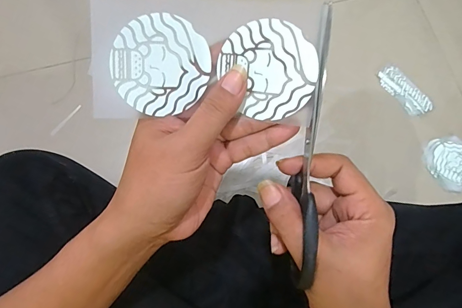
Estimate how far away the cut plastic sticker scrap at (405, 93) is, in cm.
64.0
